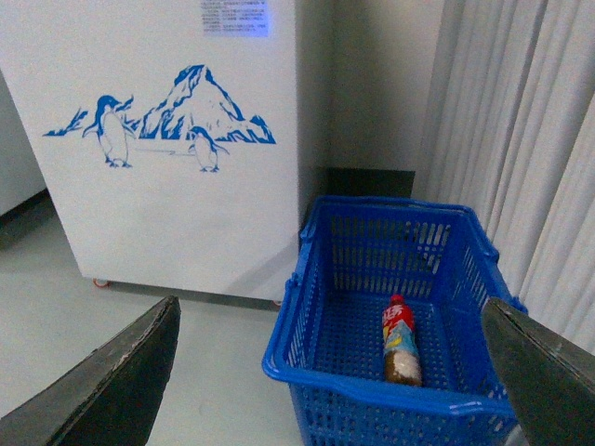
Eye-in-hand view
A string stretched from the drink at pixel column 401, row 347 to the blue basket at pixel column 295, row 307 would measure 9.7 inches.
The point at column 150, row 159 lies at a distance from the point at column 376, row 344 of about 21.5 inches.
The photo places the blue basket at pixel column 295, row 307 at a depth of 20.8 inches.
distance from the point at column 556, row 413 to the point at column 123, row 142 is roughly 26.8 inches
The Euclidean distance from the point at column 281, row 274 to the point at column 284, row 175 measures 8.4 inches.
